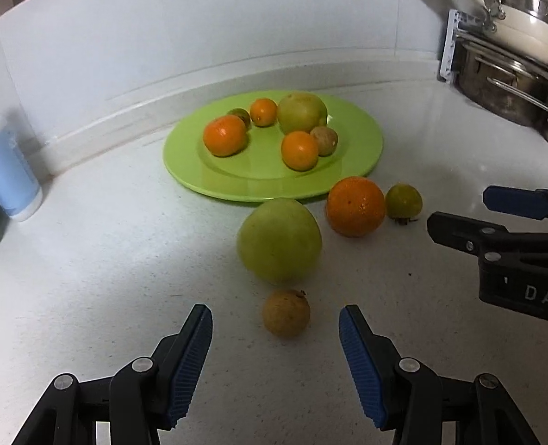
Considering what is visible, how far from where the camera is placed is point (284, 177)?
24.4cm

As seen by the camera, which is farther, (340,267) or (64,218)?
(64,218)

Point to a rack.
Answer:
(524, 63)

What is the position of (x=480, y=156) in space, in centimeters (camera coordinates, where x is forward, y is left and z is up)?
(27.9, -25.5, 8.6)

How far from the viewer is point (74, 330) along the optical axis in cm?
15.7

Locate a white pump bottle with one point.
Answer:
(1, 159)

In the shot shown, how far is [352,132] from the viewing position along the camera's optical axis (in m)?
0.280

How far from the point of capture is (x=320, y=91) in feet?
1.321

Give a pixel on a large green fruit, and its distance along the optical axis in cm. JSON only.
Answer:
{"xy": [278, 241], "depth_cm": 15.0}

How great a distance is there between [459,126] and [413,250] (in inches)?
10.62

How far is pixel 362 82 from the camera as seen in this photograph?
426mm

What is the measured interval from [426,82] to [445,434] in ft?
1.890

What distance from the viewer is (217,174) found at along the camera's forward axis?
0.242 meters

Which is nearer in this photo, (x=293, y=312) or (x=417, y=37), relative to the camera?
(x=293, y=312)

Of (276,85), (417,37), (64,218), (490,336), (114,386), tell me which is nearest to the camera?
(114,386)

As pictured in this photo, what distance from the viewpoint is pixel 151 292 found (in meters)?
0.178

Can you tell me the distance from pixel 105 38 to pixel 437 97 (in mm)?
512

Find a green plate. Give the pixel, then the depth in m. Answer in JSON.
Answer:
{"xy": [352, 164], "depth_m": 0.238}

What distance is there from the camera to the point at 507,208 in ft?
0.484

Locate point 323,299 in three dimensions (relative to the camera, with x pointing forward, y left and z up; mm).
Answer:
(169, -30, -47)

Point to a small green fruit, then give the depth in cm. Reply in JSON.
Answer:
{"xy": [404, 200], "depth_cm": 19.6}

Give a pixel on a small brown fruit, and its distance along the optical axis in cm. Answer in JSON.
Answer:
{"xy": [286, 312], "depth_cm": 14.0}

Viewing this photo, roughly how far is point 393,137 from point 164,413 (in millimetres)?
331
